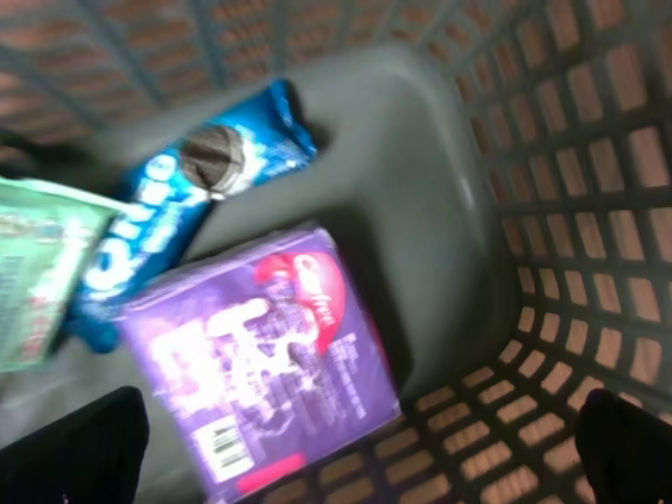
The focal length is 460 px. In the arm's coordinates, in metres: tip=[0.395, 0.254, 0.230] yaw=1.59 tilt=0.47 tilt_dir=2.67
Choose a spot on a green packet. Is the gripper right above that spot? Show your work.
Green packet: at (2, 231)
Where the gripper would land: (292, 302)
Offset right in the picture ≈ -0.136 m
Offset up in the picture ≈ 0.038 m
Picture right, in the arm's axes = (cos(yaw), sin(yaw)) = (cos(1.59), sin(1.59)) = (-0.019, 1.000)
Picture up, in the arm's axes = (-sin(yaw), cos(yaw)) = (-1.000, -0.019)
Move = offset right × picture right + offset up × picture up = -0.136 × (-0.019, 1.000) + 0.038 × (-1.000, -0.019) = (-0.035, -0.137) m
Goal = tip + move = (0.395, 0.254) + (-0.035, -0.137) = (0.360, 0.117) m
Length of the move = √((-0.035)² + (-0.137)²) = 0.141 m
Lined up (within 0.02 m)? 0.141 ≥ 0.02, so no
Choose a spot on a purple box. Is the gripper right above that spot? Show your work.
Purple box: at (248, 331)
Where the gripper would land: (292, 302)
Offset right in the picture ≈ -0.023 m
Offset up in the picture ≈ -0.015 m
Picture right, in the arm's axes = (cos(yaw), sin(yaw)) = (cos(1.59), sin(1.59)) = (-0.019, 1.000)
Picture up, in the arm's axes = (-sin(yaw), cos(yaw)) = (-1.000, -0.019)
Move = offset right × picture right + offset up × picture up = -0.023 × (-0.019, 1.000) + (-0.015) × (-1.000, -0.019) = (0.015, -0.023) m
Goal = tip + move = (0.395, 0.254) + (0.015, -0.023) = (0.410, 0.231) m
Length of the move = √(0.015² + (-0.023)²) = 0.027 m
Lined up (within 0.02 m)? 0.027 ≥ 0.02, so no
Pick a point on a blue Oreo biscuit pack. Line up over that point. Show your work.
Blue Oreo biscuit pack: at (251, 146)
Where the gripper would land: (292, 302)
Offset right in the picture ≈ -0.021 m
Offset up in the picture ≈ 0.087 m
Picture right, in the arm's axes = (cos(yaw), sin(yaw)) = (cos(1.59), sin(1.59)) = (-0.019, 1.000)
Picture up, in the arm's axes = (-sin(yaw), cos(yaw)) = (-1.000, -0.019)
Move = offset right × picture right + offset up × picture up = -0.021 × (-0.019, 1.000) + 0.087 × (-1.000, -0.019) = (-0.087, -0.023) m
Goal = tip + move = (0.395, 0.254) + (-0.087, -0.023) = (0.308, 0.231) m
Length of the move = √((-0.087)² + (-0.023)²) = 0.090 m
Lined up to begin with (within 0.02 m)? 0.090 ≥ 0.02, so no
